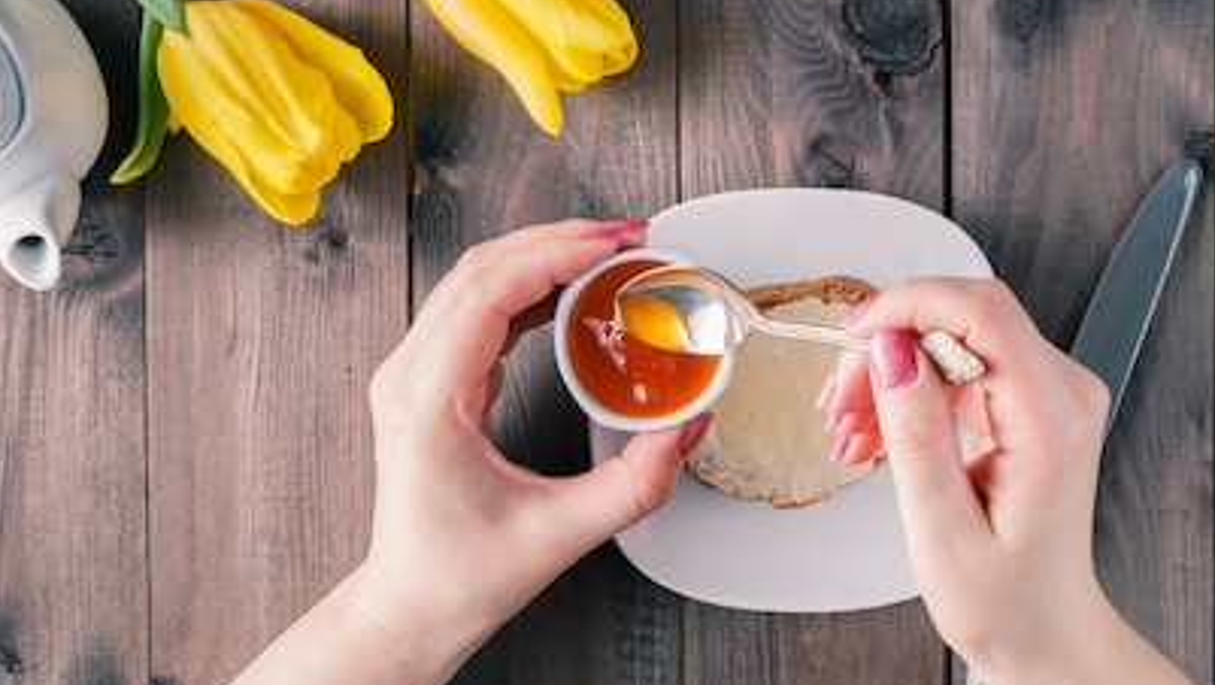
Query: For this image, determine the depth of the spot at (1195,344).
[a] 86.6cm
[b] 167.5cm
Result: [a]
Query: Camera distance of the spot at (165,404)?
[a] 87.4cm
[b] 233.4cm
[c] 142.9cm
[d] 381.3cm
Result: [a]
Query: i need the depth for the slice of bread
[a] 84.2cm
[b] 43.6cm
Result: [a]
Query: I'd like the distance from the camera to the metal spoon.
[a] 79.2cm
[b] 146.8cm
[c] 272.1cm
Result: [a]
